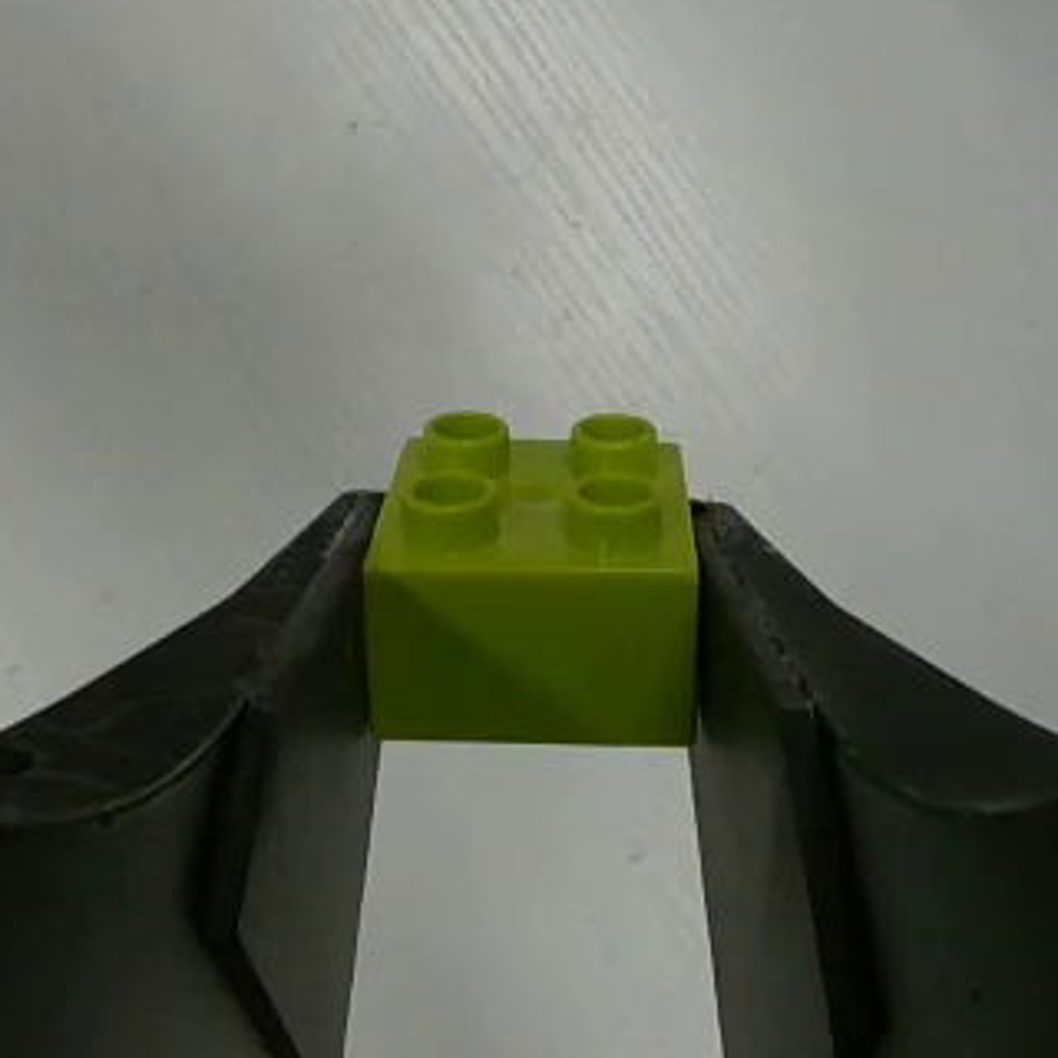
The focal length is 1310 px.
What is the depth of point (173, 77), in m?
0.344
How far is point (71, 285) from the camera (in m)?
0.329
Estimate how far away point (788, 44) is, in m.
0.355
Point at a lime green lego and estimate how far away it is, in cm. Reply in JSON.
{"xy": [530, 563], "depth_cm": 12.1}
